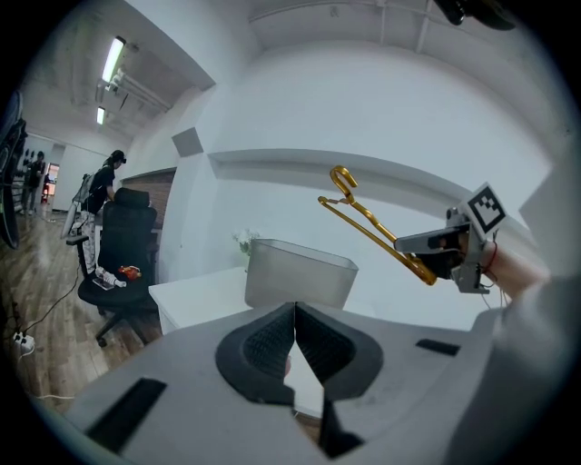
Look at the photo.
Of the pair the surface at column 304, row 198 and the surface at column 209, row 194, the one farther out is the surface at column 209, row 194.
Of the pair the surface at column 237, row 163 and the surface at column 310, row 143, the one farther out is the surface at column 237, row 163.
Of the pair the surface at column 346, row 133 and the surface at column 339, row 272, the one farther out is the surface at column 346, row 133.
Looking through the camera, the surface at column 358, row 152 is about 21.8 inches away.
